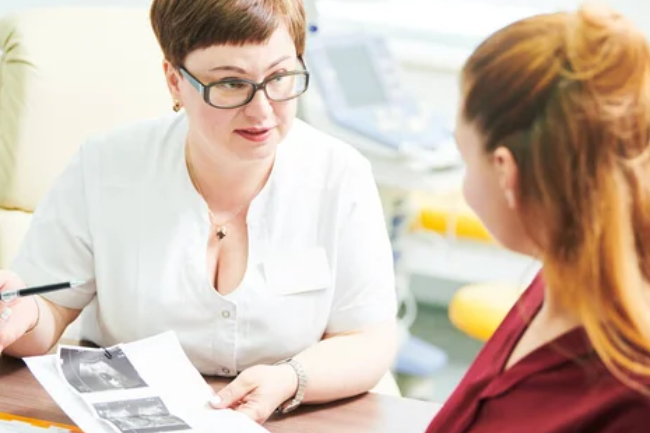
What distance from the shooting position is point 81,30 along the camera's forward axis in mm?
2140

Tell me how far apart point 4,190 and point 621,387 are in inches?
58.8

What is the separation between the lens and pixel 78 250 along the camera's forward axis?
164cm

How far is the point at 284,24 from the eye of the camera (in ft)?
4.96

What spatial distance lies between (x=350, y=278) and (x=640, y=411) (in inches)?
31.4

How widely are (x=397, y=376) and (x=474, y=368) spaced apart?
7.24ft

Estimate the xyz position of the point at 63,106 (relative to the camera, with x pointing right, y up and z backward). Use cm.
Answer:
(-54, 23, -206)

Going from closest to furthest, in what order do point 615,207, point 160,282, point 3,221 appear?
point 615,207 < point 160,282 < point 3,221

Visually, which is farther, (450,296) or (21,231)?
(450,296)

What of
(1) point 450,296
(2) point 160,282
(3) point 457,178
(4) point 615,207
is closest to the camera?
(4) point 615,207

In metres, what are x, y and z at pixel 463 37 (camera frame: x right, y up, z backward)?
(0.48, 0.63, -3.45)

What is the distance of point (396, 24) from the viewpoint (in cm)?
355

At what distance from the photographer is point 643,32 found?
936 millimetres

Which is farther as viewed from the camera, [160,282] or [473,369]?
[160,282]

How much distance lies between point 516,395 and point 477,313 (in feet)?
5.92

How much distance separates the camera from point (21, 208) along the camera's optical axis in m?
2.06

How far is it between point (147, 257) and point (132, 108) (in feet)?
1.94

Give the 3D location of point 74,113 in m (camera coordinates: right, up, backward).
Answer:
(-0.52, 0.21, -2.07)

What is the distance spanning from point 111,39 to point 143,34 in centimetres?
8

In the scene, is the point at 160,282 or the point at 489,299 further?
the point at 489,299

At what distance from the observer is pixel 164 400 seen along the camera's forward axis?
1.39 meters

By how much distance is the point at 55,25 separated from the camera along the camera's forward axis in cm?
213

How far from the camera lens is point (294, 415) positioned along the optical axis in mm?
1456
